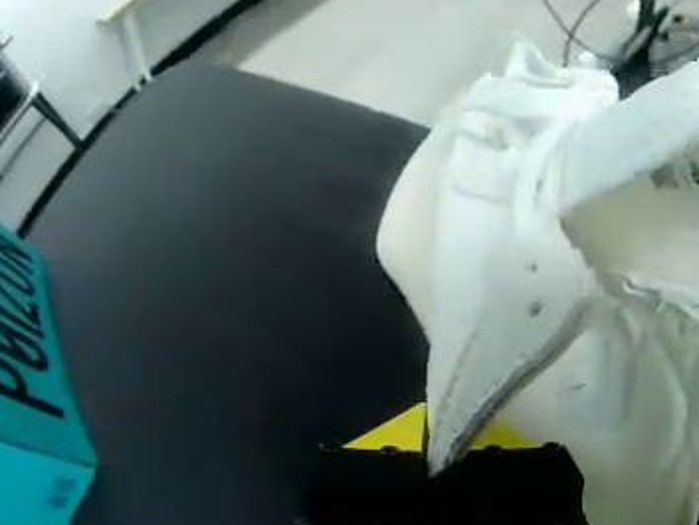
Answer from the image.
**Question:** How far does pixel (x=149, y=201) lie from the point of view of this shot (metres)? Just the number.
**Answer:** 0.455

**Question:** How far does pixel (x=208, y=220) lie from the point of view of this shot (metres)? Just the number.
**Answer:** 0.391

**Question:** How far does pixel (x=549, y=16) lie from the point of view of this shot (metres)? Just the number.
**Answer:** 1.568

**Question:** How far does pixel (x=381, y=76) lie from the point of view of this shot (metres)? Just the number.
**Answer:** 1.708

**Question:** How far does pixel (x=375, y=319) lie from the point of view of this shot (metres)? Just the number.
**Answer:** 0.275

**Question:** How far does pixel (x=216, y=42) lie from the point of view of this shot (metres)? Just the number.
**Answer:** 2.638

